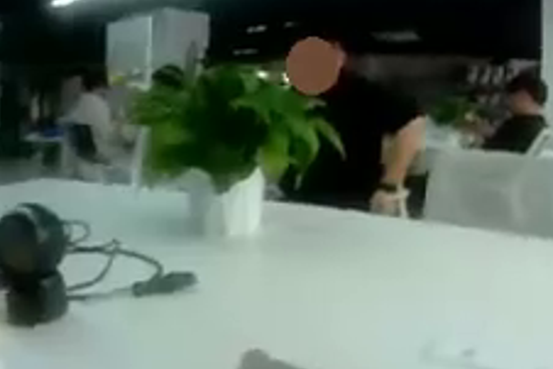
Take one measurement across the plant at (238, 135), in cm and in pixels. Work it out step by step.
Physical size ≈ 19.0 cm
Endpoints: (223, 66), (248, 174)
Size in the image = √((248 − 223)² + (174 − 66)²) = 111 px
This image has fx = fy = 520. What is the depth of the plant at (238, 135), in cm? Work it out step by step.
Distance = focal length × physical size ÷ size in the image = 520 × 19.0 ÷ 111 = 89.0 cm
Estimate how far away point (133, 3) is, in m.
4.575
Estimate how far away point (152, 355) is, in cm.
51.0
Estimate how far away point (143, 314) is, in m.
0.614
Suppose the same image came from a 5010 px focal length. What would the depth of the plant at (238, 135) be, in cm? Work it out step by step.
Distance = focal length × physical size ÷ size in the image = 5010 × 19.0 ÷ 111 = 857.6 cm
